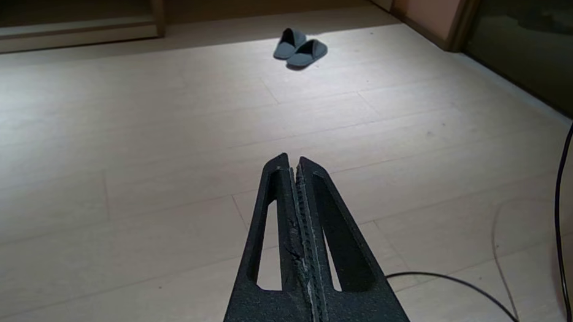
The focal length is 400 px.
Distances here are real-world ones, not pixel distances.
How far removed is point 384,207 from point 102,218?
72.0cm

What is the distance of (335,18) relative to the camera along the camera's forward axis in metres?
2.075

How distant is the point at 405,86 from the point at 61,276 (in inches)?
52.55

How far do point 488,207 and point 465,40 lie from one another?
1027 millimetres

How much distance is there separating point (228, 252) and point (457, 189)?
669 mm

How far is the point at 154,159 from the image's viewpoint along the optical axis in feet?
3.705

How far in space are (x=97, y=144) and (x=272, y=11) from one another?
1.276 metres

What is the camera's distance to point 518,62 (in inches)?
63.96

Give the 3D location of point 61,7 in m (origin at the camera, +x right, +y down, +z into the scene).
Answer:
(-1.008, -0.688, 1.744)

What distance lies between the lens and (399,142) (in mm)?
1296

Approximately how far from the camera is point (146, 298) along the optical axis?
0.788 meters

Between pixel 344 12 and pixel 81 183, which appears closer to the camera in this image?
pixel 81 183

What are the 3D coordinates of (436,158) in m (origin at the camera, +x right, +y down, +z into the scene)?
(0.457, -0.006, 1.240)

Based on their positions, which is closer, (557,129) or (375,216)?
(375,216)

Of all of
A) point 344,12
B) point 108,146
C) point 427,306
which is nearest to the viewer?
point 427,306

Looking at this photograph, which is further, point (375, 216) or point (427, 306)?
point (375, 216)

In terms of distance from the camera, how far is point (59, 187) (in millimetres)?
1006

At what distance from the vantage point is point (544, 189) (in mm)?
1166

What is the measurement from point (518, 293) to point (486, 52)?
1.198 metres

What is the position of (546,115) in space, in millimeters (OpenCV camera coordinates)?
(939, -165, 1491)

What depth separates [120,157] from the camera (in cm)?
112.1

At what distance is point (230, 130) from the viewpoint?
4.164 ft

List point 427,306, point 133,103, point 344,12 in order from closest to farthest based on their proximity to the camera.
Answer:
1. point 427,306
2. point 133,103
3. point 344,12
